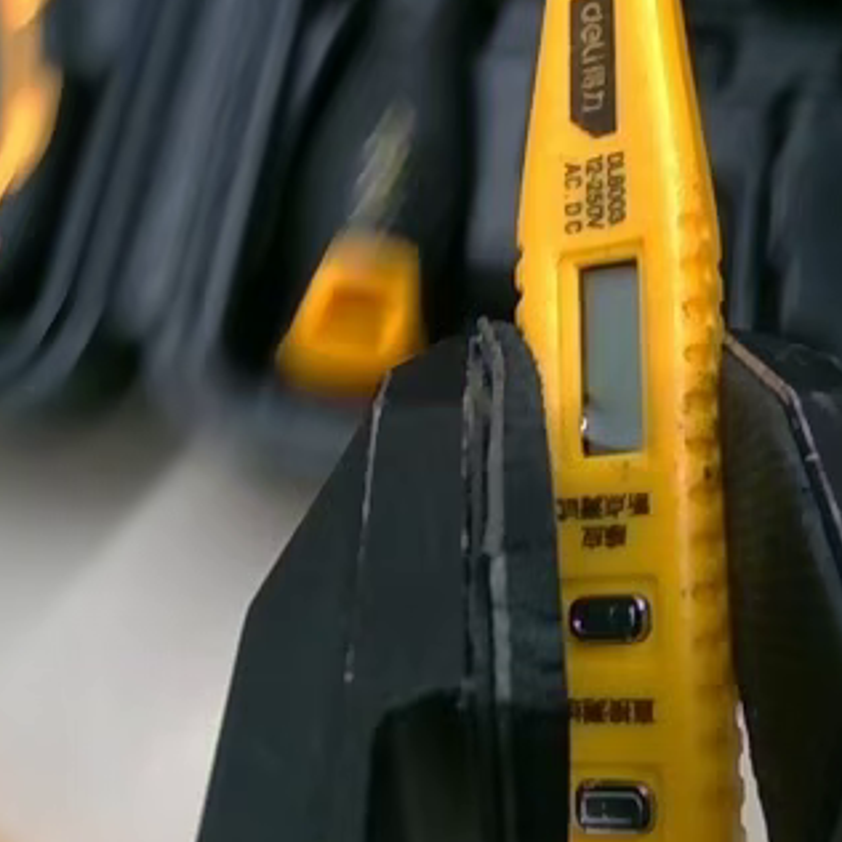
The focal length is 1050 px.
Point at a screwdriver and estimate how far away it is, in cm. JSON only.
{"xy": [377, 195], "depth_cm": 15.5}
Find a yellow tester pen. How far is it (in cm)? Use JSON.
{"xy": [619, 321], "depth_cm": 8.8}
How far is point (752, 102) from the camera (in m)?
0.17
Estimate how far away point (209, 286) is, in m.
0.15
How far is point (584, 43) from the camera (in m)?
0.10
